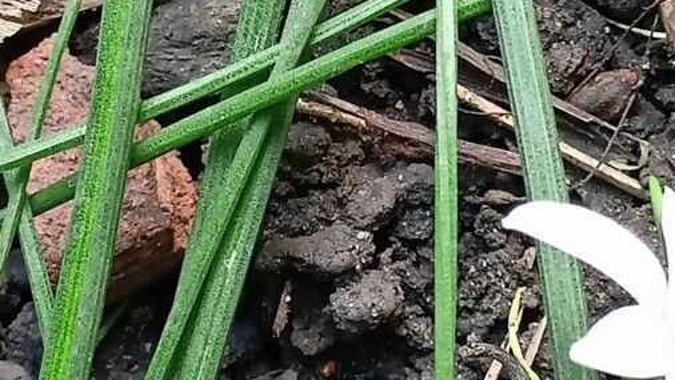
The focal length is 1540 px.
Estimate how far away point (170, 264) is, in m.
0.196
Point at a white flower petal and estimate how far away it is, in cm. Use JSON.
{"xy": [594, 246], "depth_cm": 15.2}
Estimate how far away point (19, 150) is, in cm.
18.1
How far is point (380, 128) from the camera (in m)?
0.201
